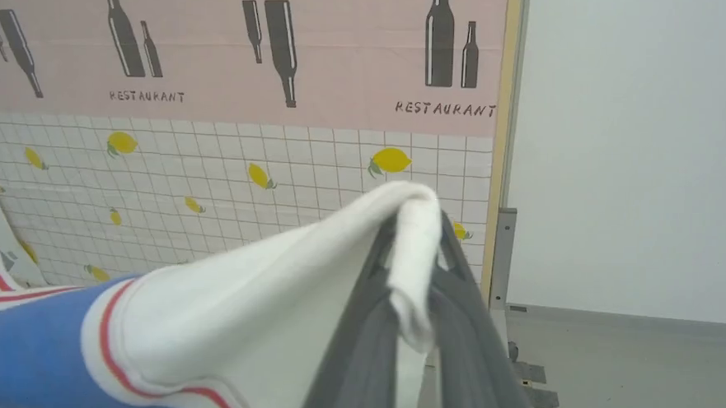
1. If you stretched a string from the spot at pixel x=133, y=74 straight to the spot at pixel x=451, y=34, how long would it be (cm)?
61.5 centimetres
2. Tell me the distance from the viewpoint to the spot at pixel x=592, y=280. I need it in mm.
959 millimetres
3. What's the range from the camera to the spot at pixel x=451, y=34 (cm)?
62.0 centimetres
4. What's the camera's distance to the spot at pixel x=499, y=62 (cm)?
62.1 centimetres
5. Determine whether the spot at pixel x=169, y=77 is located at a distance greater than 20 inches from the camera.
yes
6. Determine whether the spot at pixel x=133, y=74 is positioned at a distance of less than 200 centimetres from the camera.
yes
